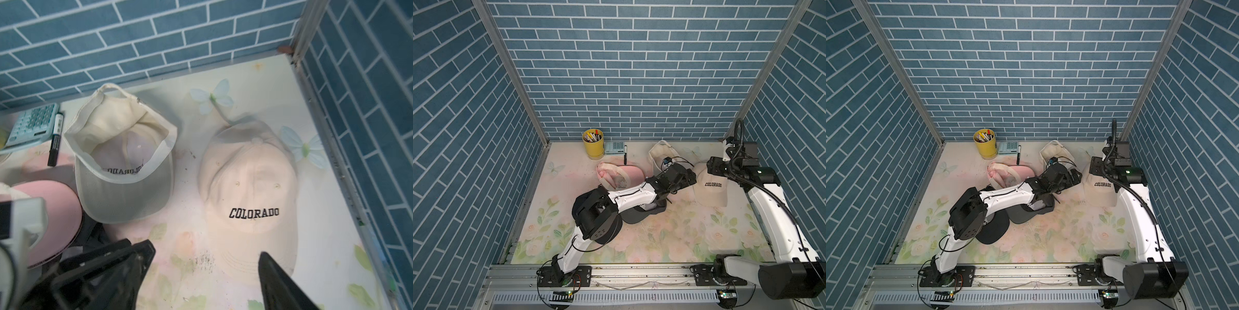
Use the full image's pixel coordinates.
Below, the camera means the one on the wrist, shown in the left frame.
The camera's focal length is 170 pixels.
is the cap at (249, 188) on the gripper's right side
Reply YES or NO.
YES
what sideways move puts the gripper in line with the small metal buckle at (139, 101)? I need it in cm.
left: 12.2 centimeters
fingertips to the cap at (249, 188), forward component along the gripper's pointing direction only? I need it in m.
0.185 meters
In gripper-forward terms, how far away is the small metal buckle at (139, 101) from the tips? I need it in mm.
327 millimeters
